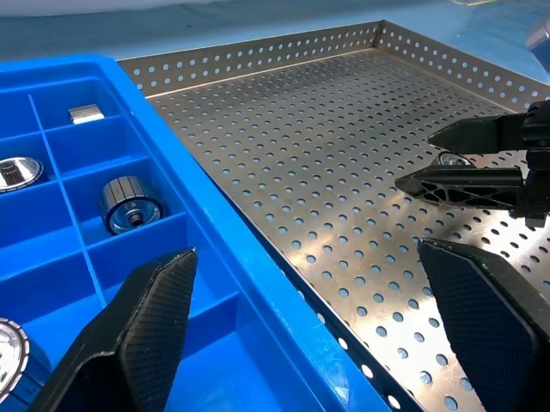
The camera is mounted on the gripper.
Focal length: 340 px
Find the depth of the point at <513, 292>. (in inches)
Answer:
2.6 in.
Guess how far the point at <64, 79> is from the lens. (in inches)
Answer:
9.7 in.
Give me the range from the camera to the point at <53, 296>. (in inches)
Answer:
6.5 in.
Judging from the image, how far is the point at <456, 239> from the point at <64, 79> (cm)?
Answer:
31.5 cm.
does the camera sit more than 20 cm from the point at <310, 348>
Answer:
No.
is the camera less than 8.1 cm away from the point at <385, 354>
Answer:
No.
